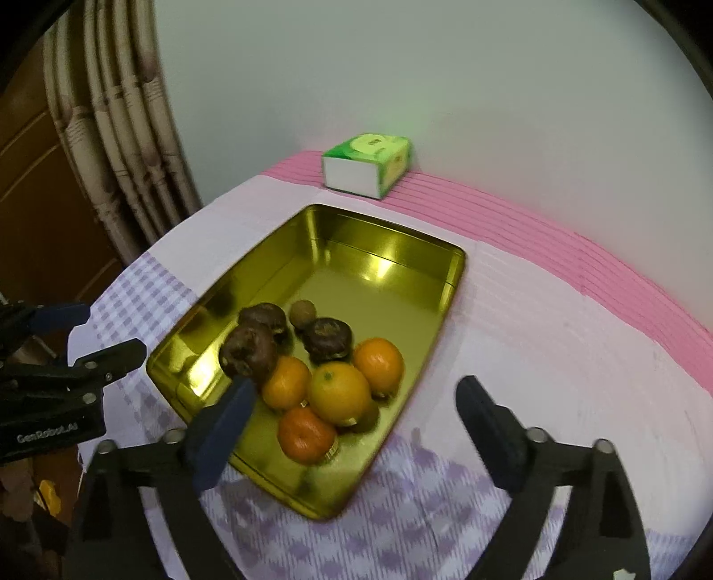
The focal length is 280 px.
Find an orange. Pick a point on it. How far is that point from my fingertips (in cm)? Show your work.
Where the fingertips would meet: at (356, 378), depth ~ 12.9 cm
Orange: at (379, 361), depth ~ 18.0 cm
Ahead = object depth - fingertip depth = 18.0 - 12.9 = 5.1 cm
Right of the fingertips ~ 1.6 cm
Down from the fingertips ~ 0.3 cm
Straight-line distance = sqrt(ahead**2 + right**2 + down**2) = sqrt(5.1**2 + 1.6**2 + 0.3**2) = 5.4 cm
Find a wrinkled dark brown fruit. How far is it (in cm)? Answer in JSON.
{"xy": [248, 351], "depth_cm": 16.3}
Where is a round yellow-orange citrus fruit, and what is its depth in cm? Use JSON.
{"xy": [340, 395], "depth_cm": 14.3}
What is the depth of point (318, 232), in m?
0.307
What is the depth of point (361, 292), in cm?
26.2
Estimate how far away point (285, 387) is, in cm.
17.2
